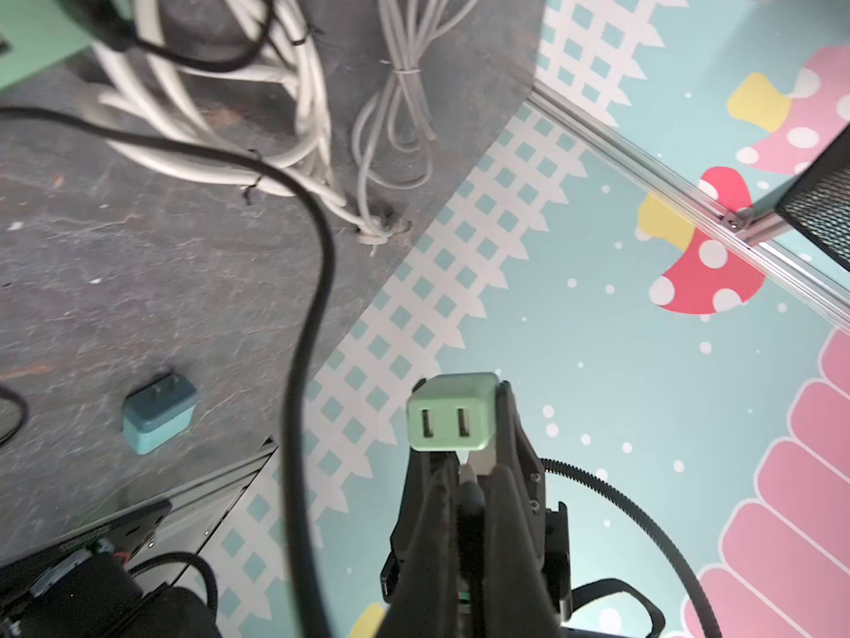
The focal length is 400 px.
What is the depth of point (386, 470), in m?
0.641
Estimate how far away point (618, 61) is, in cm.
59.1
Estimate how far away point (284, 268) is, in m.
0.373
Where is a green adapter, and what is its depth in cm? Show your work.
Position in the image: (453, 400)
Edge pixels: (407, 412), (495, 412)
Size in the image = 495 - 407 = 88 px
Real size: about 4.9 cm
Distance from the camera = focal length * real size / size in the image = 400 * 4.9 / 88 = 22.3 cm
